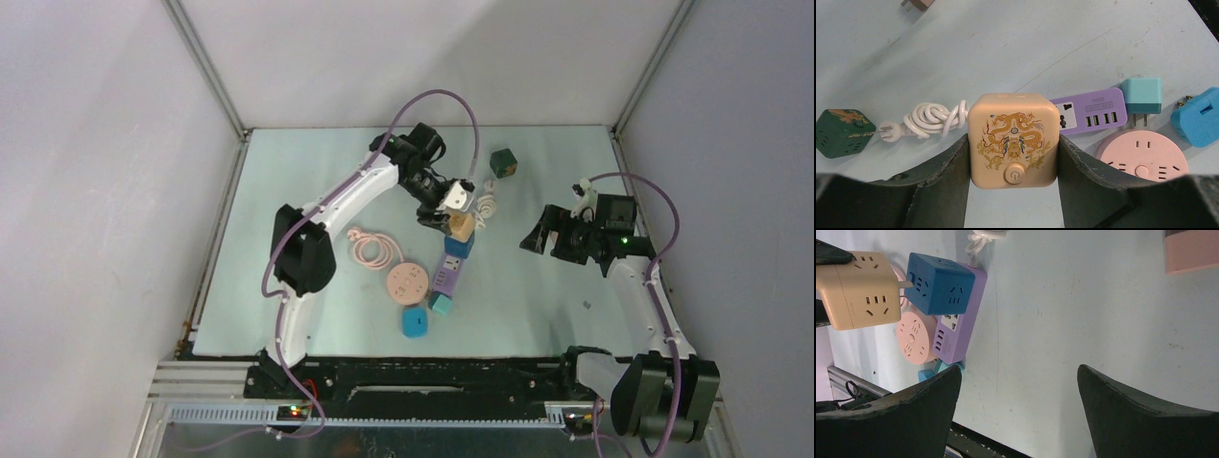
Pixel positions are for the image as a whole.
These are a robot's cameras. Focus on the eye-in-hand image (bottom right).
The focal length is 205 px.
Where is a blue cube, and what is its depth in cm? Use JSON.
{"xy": [938, 282], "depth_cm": 23.5}
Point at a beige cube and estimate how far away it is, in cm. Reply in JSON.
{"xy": [861, 290], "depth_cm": 17.5}
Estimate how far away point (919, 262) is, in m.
0.24
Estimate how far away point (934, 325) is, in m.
0.37
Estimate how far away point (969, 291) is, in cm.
27.6
